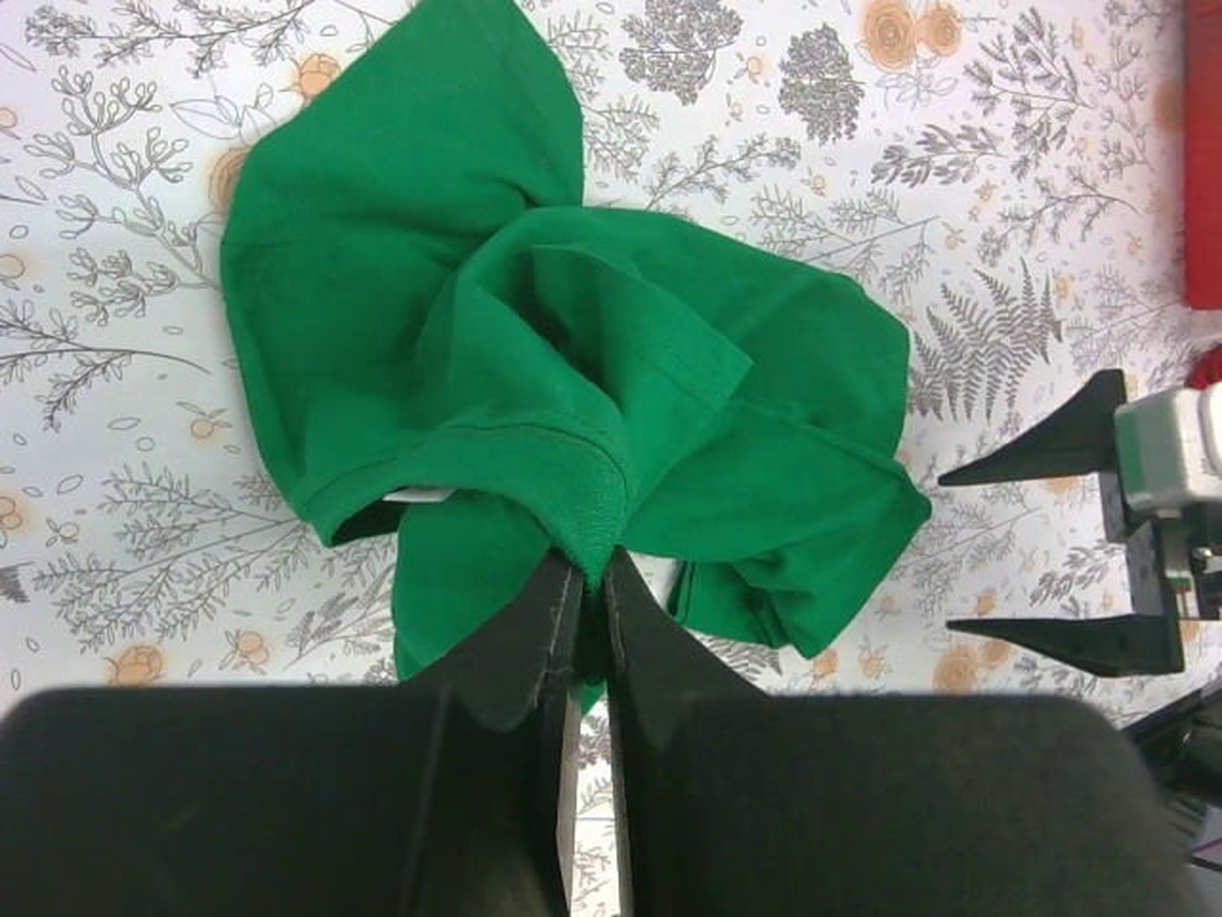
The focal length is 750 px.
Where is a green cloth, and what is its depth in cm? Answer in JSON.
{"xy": [646, 383], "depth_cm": 26.2}
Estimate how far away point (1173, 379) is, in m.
0.568
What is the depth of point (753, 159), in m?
0.404
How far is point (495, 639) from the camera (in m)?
0.093
